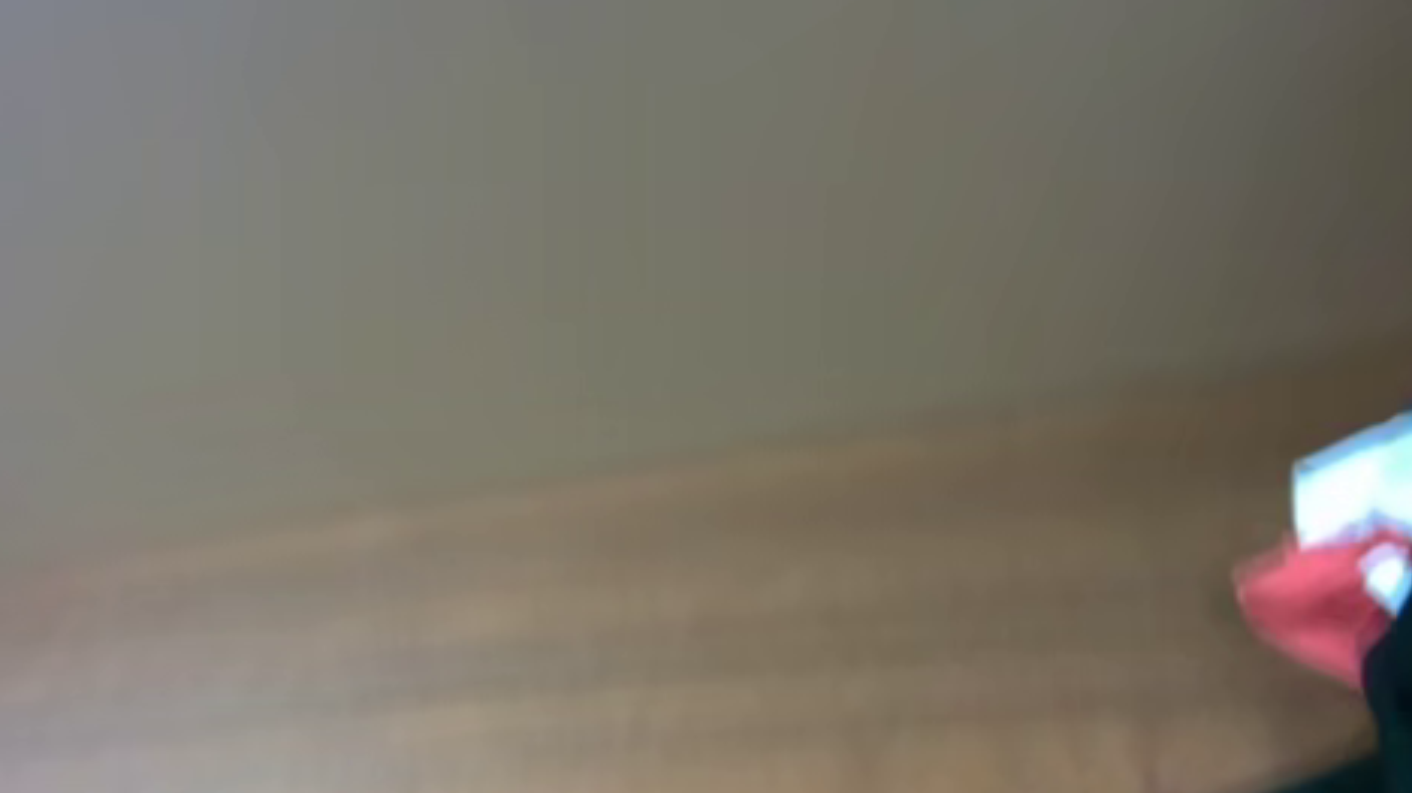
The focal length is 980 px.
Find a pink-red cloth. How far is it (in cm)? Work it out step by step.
Pixel: (1307, 586)
Endpoints: (1284, 653), (1340, 542)
Size in the image = sqrt((1340 - 1284)^2 + (653 - 542)^2) = 124 px
Real size ≈ 5.2 cm
Depth = focal length * real size / size in the image = 980 * 5.2 / 124 = 41.1 cm
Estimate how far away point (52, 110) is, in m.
0.574
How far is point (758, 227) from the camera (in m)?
0.569
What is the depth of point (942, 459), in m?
0.580
